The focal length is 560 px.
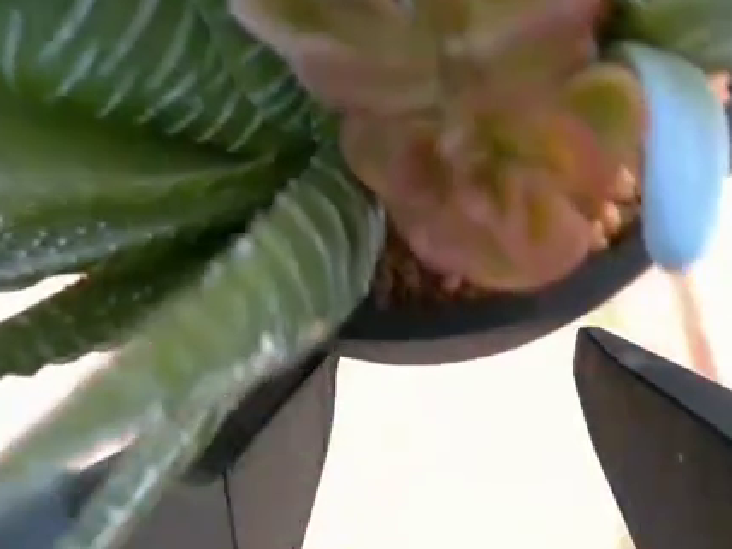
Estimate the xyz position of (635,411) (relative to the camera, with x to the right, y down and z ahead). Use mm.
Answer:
(40, 20, 79)

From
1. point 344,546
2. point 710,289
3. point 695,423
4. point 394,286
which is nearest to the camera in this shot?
point 695,423

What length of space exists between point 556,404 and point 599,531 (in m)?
0.058

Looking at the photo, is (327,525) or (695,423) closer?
(695,423)

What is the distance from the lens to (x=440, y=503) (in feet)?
0.792

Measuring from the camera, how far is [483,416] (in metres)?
0.260

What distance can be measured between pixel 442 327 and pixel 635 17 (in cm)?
6.2

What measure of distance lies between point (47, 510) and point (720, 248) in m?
0.362

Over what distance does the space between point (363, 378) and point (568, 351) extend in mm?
106

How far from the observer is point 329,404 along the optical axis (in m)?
0.098

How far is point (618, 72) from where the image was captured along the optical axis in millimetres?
81

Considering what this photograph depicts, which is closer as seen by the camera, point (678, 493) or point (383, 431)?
point (678, 493)

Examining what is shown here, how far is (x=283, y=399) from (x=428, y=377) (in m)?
0.196

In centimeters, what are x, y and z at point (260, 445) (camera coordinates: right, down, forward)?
(-1.2, 2.0, 6.6)

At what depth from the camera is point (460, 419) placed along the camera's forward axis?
258 mm

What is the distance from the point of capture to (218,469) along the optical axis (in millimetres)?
59

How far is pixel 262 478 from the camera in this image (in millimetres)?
66

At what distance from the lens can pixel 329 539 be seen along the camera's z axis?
23.2 cm

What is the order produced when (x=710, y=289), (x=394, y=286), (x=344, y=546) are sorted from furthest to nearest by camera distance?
(x=710, y=289), (x=344, y=546), (x=394, y=286)

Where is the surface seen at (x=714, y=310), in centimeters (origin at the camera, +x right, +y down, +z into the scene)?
(19.4, 2.0, 29.6)

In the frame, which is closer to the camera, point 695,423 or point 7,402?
point 695,423

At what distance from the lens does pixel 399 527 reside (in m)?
0.236
